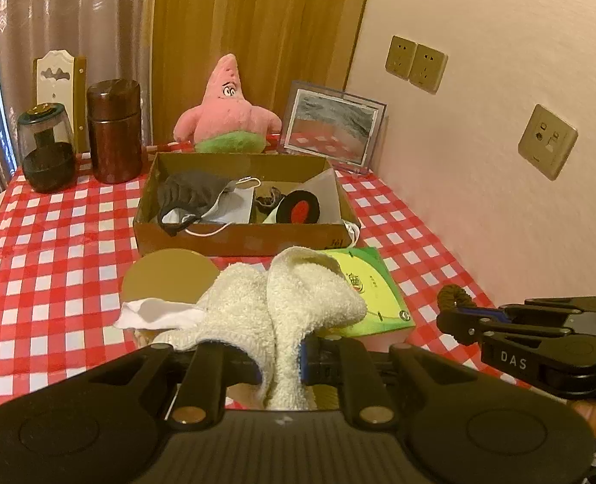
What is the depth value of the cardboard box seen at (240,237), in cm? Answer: The camera is 45.2 cm from the cardboard box seen at (240,237).
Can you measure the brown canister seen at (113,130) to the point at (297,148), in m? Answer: Best guess: 0.410 m.
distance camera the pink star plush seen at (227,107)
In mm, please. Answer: Roughly 592 mm.
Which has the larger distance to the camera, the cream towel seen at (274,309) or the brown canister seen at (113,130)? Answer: The more distant is the brown canister.
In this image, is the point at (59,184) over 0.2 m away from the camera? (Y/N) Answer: Y
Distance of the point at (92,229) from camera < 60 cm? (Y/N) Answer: Y
